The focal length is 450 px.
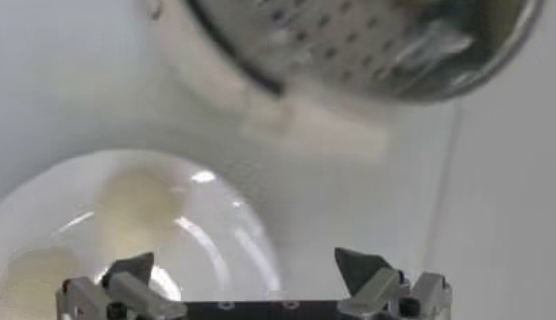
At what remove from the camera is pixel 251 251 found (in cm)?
45.1

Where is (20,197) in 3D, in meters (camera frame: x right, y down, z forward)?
(-0.217, 0.032, 0.352)

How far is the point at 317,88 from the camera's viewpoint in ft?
0.924

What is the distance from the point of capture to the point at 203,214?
435 mm

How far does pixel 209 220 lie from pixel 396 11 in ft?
0.831

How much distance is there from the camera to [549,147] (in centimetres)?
52.3

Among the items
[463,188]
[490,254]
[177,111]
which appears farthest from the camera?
[463,188]

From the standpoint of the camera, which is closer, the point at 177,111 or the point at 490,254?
the point at 177,111

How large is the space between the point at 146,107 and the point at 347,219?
10.29 inches

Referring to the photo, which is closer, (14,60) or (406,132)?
(14,60)

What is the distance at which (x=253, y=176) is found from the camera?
47.4 cm

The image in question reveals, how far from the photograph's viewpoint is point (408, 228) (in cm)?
56.6

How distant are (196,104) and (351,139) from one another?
190mm

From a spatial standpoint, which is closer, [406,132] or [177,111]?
[177,111]

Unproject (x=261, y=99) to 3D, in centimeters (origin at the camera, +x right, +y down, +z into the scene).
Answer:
(-1.6, -5.1, 37.8)

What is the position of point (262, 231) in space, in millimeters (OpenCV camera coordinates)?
(-17, 72, 448)

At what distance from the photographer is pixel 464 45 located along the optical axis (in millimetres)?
375

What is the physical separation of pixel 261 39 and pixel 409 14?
15.6cm

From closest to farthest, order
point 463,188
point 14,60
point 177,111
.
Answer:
point 14,60
point 177,111
point 463,188

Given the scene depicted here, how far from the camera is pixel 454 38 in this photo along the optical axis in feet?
1.251

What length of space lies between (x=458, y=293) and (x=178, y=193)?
0.351 metres

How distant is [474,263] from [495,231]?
4.5 centimetres

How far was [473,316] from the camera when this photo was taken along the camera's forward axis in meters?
0.520
